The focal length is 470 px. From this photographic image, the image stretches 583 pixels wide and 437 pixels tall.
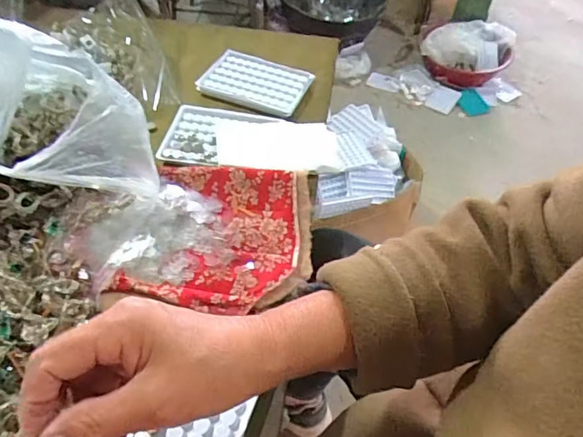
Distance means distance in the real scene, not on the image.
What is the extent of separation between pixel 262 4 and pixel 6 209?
1993 millimetres

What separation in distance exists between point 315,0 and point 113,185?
1.535 metres

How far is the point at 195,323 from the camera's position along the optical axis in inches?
9.99

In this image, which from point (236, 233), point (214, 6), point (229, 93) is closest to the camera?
point (236, 233)

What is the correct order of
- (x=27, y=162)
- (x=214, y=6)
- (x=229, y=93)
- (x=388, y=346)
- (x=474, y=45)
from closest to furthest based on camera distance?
(x=388, y=346), (x=27, y=162), (x=229, y=93), (x=474, y=45), (x=214, y=6)

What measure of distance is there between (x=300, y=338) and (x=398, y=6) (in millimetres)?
1851

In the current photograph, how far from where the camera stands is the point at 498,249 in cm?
29.3

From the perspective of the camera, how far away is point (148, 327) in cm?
23.7

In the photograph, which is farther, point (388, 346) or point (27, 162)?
point (27, 162)

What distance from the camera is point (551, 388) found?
211 millimetres

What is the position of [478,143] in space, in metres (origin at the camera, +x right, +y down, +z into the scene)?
(0.656, -0.262, 1.646)

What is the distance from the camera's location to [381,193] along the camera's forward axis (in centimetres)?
105.1

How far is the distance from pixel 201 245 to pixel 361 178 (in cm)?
66.6

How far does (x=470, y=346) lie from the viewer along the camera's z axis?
29.2 centimetres

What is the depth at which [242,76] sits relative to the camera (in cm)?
60.7

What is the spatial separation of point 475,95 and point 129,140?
157.0 cm

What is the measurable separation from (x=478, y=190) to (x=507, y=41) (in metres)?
0.610

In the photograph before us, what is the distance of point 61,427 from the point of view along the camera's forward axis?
221mm

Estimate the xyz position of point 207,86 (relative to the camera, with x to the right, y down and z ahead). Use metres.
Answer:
(-0.105, -0.166, 0.591)

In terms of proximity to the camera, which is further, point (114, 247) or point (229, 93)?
point (229, 93)

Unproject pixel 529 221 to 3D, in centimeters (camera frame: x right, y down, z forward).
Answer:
(14.4, 0.2, 28.4)

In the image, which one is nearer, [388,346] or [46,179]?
[388,346]

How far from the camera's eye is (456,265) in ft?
0.976
